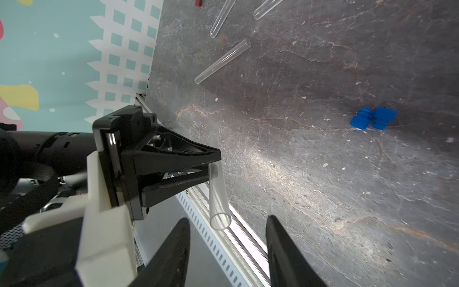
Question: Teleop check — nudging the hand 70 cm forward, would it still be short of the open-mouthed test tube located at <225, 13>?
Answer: no

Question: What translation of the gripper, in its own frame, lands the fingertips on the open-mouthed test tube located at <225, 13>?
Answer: 0.4 cm left / 15.3 cm up / 32.5 cm forward

